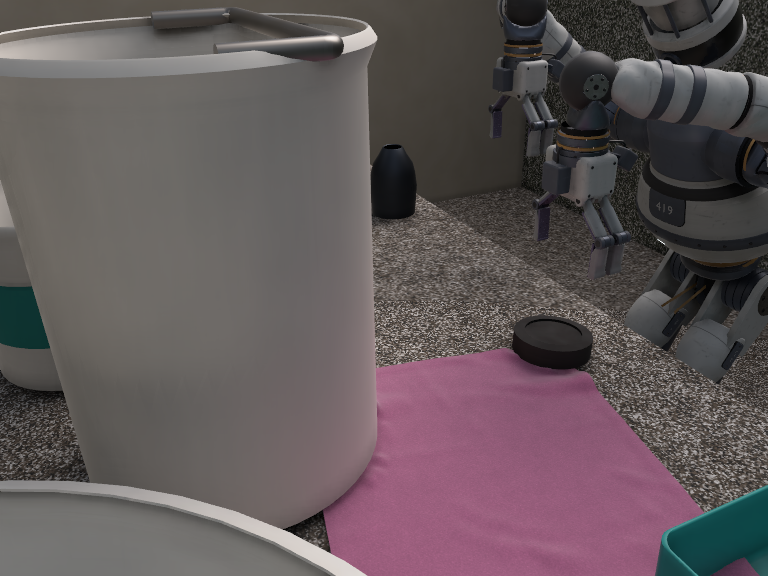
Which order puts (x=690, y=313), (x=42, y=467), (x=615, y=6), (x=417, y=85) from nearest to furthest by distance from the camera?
1. (x=42, y=467)
2. (x=690, y=313)
3. (x=615, y=6)
4. (x=417, y=85)

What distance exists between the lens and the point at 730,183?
1226mm

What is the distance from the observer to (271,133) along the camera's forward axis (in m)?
0.50

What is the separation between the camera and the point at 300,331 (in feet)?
1.93

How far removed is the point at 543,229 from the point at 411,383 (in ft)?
0.95

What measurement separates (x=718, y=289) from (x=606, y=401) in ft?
2.40

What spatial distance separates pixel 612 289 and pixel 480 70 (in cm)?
149.7

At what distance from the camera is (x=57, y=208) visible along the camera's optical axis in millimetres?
511

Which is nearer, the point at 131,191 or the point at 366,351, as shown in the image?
the point at 131,191

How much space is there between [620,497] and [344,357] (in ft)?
1.09

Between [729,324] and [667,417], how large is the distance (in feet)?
6.59

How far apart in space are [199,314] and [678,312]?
1.26 metres

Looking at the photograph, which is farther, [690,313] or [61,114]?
[690,313]

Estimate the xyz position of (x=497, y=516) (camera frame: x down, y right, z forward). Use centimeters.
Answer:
(23.3, 11.6, 68.8)

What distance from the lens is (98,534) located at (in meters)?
0.49

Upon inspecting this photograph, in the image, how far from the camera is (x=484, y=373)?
918 millimetres

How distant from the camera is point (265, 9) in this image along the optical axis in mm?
3070

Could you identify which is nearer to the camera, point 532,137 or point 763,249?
point 532,137

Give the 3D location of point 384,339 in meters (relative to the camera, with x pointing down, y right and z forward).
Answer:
(0.077, 0.001, 1.010)

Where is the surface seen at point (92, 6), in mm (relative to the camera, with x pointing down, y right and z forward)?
(-1162, -1204, 2781)

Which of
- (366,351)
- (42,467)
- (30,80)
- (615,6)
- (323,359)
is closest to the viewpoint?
(30,80)

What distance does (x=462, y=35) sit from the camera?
353.2 centimetres

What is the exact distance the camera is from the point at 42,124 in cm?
48.0
